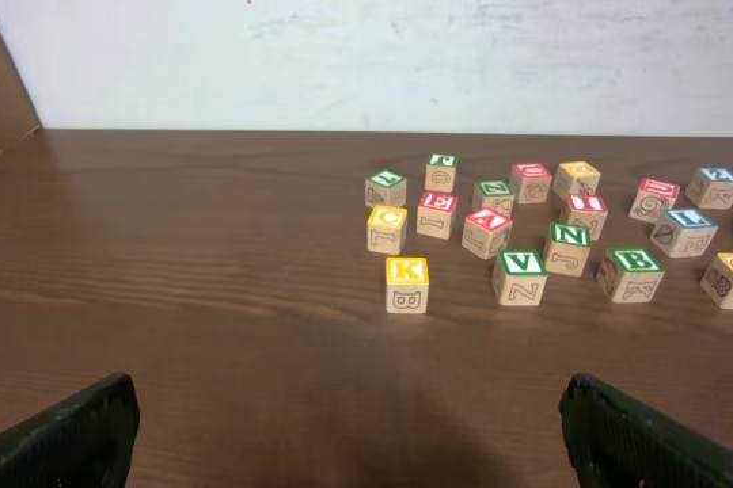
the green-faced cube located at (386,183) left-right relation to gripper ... right
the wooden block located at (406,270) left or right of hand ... right
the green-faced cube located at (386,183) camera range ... 43 centimetres
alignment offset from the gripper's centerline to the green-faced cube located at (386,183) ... right by 4 centimetres, down by 6 centimetres
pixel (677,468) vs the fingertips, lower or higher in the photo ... lower
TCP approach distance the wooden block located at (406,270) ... 21 centimetres
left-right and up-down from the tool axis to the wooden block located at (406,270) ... right by 5 centimetres, down by 9 centimetres
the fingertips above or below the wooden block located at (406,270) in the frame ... below
